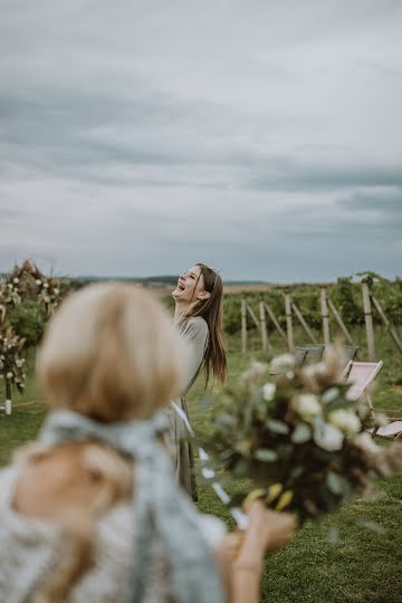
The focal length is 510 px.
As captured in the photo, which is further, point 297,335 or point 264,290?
point 264,290

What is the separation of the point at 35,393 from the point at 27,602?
12630mm

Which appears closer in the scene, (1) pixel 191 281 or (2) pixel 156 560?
(2) pixel 156 560

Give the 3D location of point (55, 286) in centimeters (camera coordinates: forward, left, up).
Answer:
(983, 280, 29)

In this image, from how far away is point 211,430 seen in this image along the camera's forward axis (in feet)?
30.3

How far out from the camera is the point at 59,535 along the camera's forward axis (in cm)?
115

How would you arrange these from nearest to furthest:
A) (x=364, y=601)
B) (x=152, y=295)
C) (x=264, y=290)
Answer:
(x=152, y=295) → (x=364, y=601) → (x=264, y=290)

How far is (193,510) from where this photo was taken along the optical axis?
4.31 ft

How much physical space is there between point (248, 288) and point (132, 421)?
29930 millimetres

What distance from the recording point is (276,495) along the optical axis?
5.66 ft

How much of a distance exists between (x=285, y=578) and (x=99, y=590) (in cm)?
354

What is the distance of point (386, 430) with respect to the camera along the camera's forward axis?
7.06 m

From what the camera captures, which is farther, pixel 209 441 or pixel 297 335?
pixel 297 335

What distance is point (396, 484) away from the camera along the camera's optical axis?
614cm

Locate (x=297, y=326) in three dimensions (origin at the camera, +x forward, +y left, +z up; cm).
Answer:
(2115, -397, -104)

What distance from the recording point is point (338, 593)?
3.92 meters

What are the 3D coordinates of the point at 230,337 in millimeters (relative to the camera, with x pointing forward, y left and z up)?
(23469, -1352, -1665)

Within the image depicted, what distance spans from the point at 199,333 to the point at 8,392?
7.57 meters

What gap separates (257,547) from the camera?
1500 millimetres

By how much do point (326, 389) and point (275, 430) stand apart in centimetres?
26

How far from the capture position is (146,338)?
1240 millimetres

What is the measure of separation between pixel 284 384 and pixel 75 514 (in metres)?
0.97

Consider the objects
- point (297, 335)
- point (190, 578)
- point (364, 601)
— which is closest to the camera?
point (190, 578)
